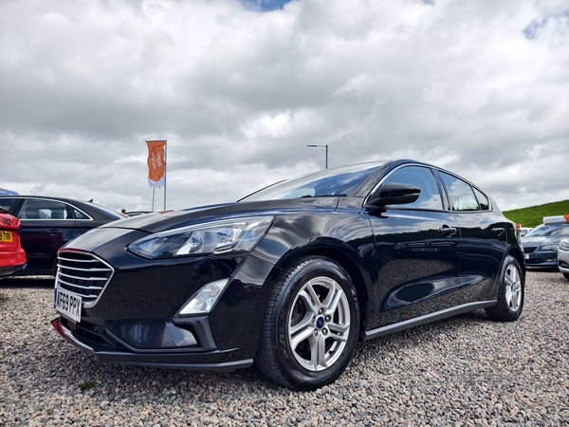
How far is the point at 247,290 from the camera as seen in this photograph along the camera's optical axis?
2141mm

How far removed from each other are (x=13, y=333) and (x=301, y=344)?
2.57 m

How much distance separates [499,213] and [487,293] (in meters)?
1.05

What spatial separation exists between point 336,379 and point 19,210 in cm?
586

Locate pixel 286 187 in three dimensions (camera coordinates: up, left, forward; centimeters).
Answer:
(21, -2, 357)

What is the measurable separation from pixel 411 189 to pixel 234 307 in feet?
4.54

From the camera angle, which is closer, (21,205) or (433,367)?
(433,367)

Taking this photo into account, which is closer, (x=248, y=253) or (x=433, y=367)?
(x=248, y=253)

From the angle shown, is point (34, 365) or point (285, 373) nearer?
point (285, 373)

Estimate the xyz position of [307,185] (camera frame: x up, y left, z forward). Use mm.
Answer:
(217, -180, 3406)

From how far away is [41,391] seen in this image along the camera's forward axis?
2.37m

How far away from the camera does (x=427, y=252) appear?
321 cm

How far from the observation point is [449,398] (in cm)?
233

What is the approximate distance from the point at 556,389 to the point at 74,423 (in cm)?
254

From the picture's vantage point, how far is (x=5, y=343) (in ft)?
10.8

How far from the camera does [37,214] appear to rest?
640cm

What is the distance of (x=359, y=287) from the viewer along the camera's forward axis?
2.67m

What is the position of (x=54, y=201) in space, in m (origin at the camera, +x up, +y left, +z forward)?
(0.17, 3.37, 6.45)

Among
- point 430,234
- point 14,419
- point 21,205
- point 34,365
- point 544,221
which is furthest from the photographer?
point 544,221

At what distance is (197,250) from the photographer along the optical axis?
2.14m

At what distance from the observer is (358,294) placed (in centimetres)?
269

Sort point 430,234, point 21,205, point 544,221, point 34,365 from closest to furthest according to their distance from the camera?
point 34,365
point 430,234
point 21,205
point 544,221

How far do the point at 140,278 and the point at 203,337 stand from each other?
41cm
